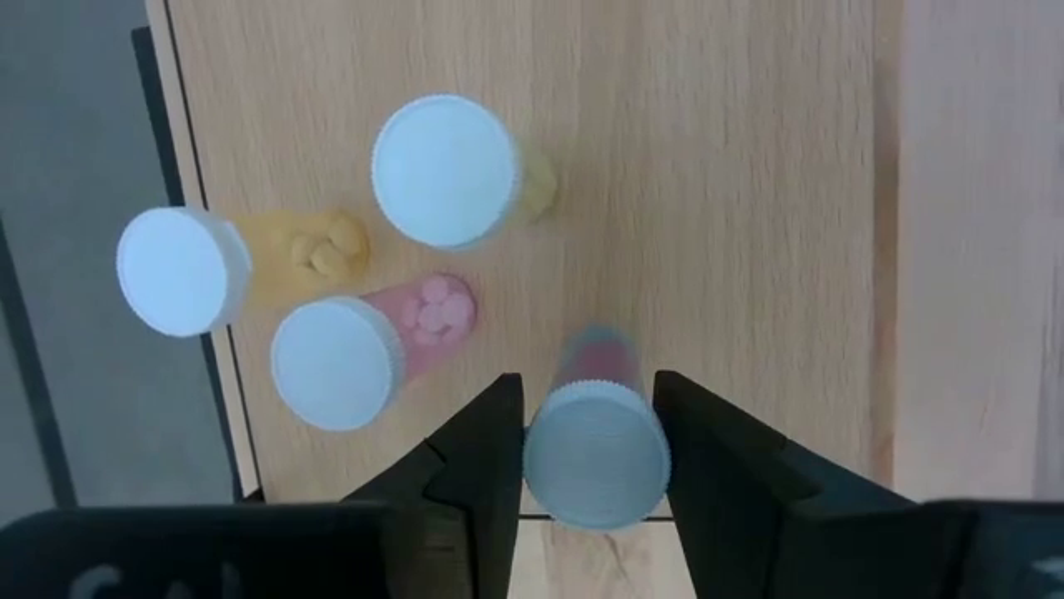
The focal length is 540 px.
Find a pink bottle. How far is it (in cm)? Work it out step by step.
Position in the image: (356, 343)
Edge pixels: (365, 296), (389, 403)
Span in pixels = sqrt((389 - 365)^2 + (403 - 296)^2) = 110 px
Physical span ≈ 2.1 cm
Distance from the camera = focal length * physical span / span in pixels = 540 * 2.1 / 110 = 10.3 cm
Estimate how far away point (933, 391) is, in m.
0.184
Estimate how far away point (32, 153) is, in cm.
116.5
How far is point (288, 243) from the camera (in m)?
0.135
